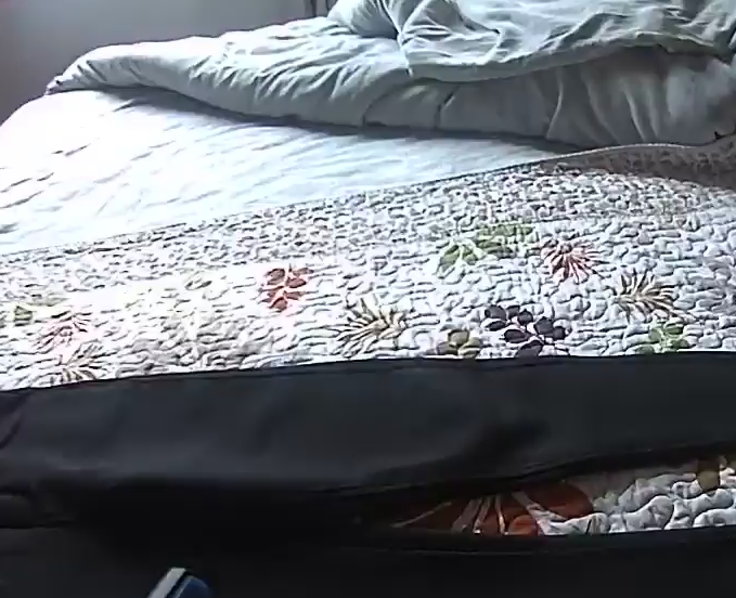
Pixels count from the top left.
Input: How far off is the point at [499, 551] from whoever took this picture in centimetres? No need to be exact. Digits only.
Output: 44
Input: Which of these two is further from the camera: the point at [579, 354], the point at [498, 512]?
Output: point at [579, 354]
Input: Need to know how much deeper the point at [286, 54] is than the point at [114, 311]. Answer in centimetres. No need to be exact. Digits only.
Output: 61
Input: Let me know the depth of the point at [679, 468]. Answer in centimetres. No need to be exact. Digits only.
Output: 47
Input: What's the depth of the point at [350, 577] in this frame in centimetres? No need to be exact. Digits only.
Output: 44
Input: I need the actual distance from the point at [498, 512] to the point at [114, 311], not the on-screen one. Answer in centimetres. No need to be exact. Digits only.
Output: 55
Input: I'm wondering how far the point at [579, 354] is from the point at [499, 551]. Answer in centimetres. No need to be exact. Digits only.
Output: 23
